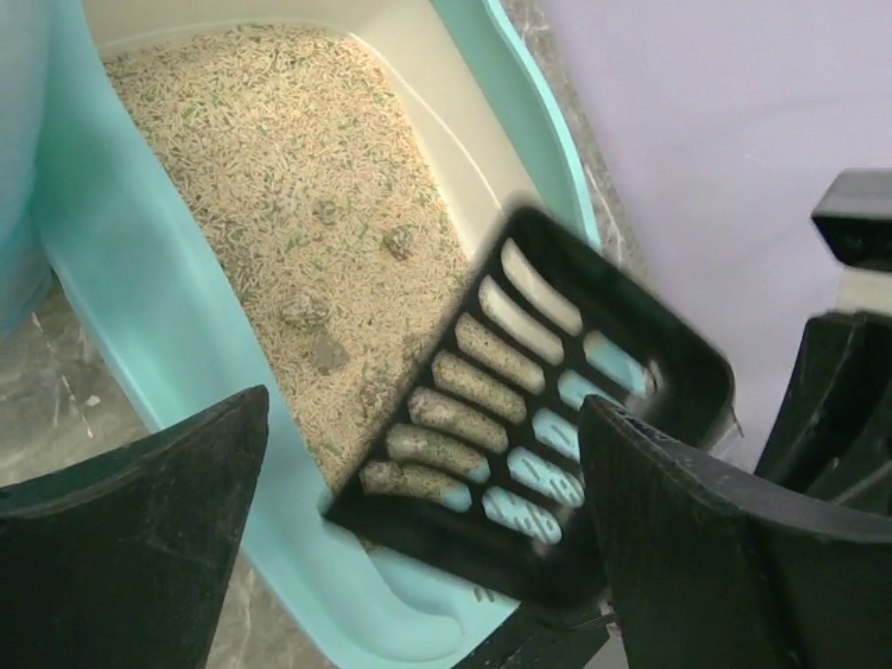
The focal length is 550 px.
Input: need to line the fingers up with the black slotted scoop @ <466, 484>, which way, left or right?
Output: right
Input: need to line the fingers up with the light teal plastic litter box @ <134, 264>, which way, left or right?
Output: left
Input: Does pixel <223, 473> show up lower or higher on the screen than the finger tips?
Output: lower
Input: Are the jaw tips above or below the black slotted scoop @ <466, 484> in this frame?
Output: above
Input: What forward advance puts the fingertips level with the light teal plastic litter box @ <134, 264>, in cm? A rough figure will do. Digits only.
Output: 9
